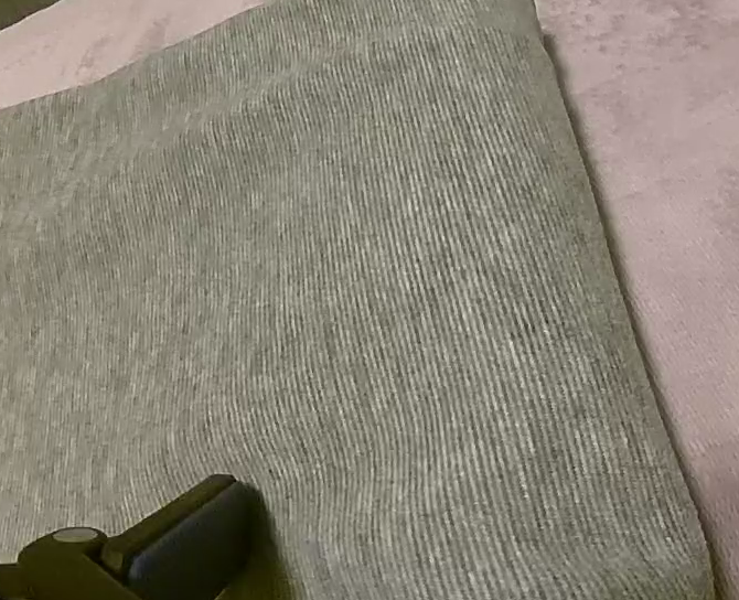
In this photo, of the point at 121,377 and the point at 314,495, the more distant one is the point at 121,377.
The distance separating the point at 591,295 and the point at 424,279 is roughly 35 mm.
Of the point at 591,295 and the point at 628,140, the one farther from the camera is the point at 628,140.
The camera is separated from the point at 424,279 by 169 mm.
